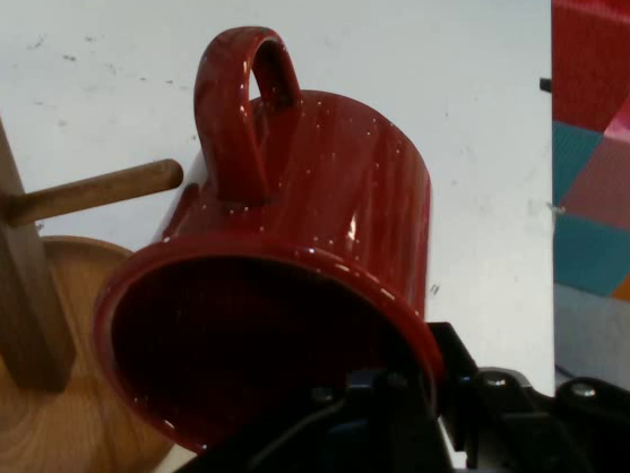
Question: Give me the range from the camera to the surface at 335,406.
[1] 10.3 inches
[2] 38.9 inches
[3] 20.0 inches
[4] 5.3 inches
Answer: [4] 5.3 inches

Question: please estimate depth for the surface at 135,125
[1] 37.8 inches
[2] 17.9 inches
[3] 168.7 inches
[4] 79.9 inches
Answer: [2] 17.9 inches

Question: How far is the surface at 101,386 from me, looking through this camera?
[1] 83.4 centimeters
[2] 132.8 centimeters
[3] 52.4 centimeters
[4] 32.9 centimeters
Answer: [4] 32.9 centimeters

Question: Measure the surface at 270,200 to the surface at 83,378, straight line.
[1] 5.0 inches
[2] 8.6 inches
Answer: [2] 8.6 inches

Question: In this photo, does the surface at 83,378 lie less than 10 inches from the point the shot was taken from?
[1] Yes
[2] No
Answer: [2] No

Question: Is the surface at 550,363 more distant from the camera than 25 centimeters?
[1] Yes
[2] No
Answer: [1] Yes

